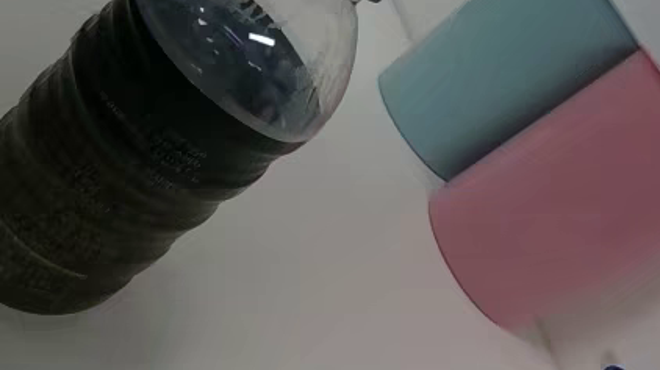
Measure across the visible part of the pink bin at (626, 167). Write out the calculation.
True size ≈ 14.5 cm
Edge pixels: (528, 128), (624, 272)
Apparent size = √((624 − 528)² + (272 − 128)²) = 173 px
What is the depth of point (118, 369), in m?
0.23
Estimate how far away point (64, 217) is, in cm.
18.8
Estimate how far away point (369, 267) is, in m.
0.42
